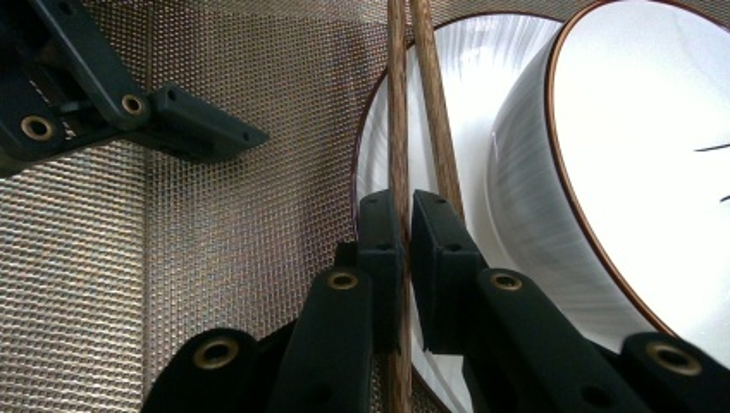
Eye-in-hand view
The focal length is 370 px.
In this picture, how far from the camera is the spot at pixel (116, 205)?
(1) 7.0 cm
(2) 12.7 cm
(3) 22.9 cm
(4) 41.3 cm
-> 2
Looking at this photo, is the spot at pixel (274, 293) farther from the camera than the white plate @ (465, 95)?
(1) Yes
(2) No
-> 2
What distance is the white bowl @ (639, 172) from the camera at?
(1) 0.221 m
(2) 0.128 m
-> 2
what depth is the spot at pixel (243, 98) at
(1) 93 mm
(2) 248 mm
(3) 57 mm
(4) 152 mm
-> 4
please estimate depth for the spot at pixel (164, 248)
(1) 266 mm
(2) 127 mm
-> 2
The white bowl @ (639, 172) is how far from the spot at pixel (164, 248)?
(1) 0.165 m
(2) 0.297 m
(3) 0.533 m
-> 1
